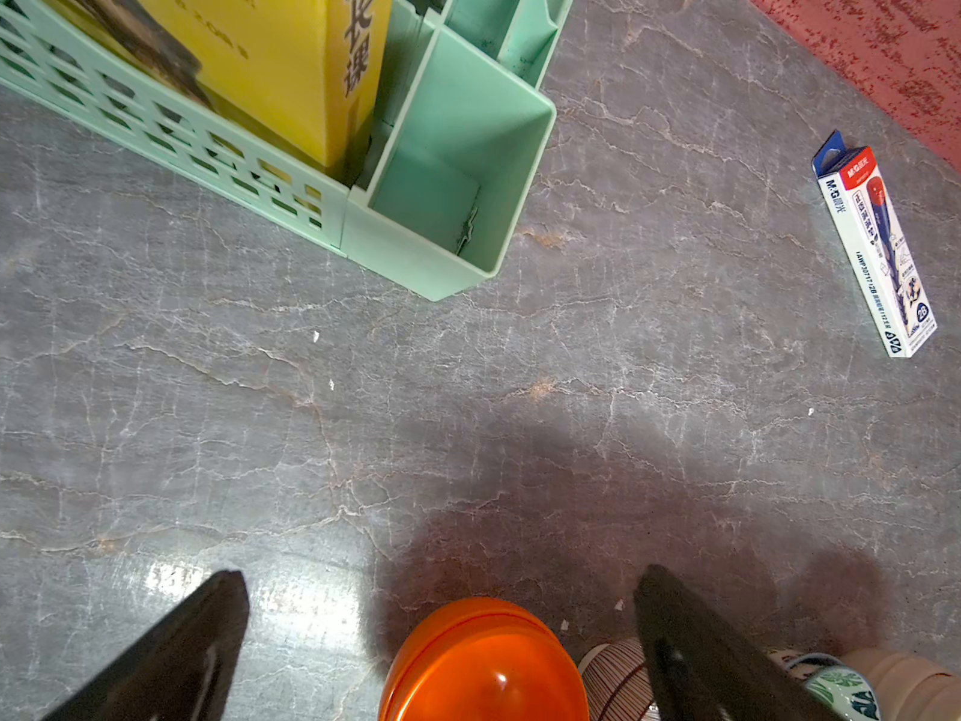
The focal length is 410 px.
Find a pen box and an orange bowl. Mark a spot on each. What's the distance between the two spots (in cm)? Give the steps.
Pen box: at (877, 250), depth: about 35.9 cm
Orange bowl: at (484, 661), depth: about 20.8 cm
Offset across the image: about 43.6 cm
Depth offset = 35.9 - 20.8 = 15.1 cm
Straight-line distance = sqrt(offset across the image^2 + depth offset^2) = sqrt(43.6^2 + 15.1^2) = 46.1 cm
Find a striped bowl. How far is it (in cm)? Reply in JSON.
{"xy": [612, 678], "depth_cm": 24.4}
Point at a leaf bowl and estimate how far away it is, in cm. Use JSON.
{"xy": [834, 687], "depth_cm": 30.3}
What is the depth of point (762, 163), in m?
0.343
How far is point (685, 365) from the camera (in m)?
0.322
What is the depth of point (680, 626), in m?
0.078
